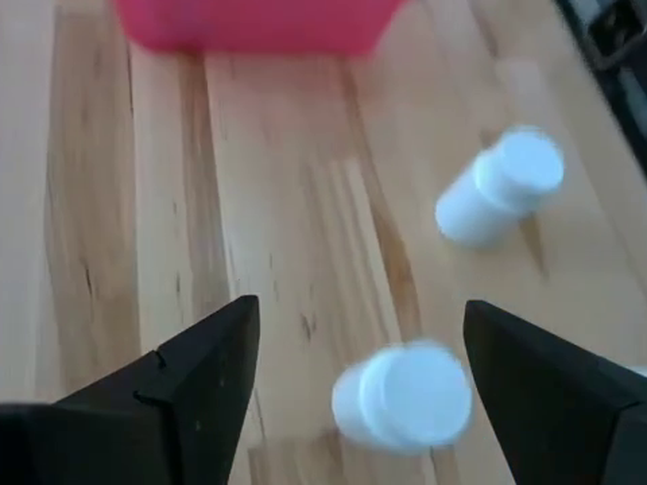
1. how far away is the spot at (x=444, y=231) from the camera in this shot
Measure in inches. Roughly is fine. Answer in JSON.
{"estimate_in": 11}
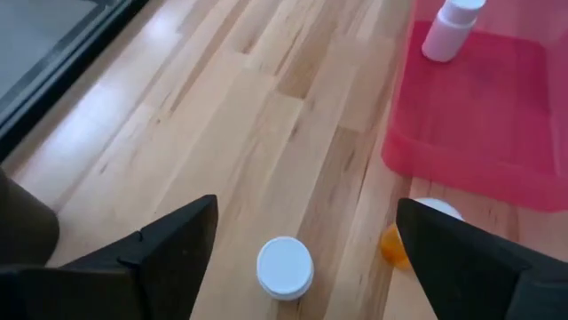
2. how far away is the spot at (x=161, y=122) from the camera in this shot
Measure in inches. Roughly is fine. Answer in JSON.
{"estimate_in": 13}
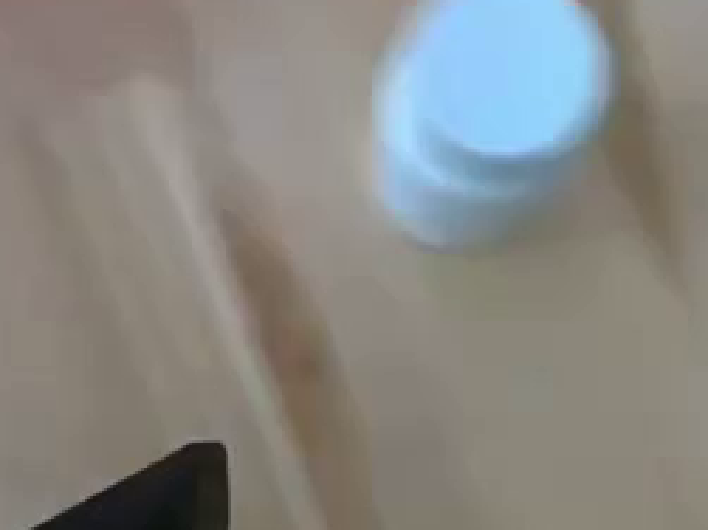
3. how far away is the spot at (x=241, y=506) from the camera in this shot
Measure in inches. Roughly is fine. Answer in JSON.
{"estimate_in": 9}
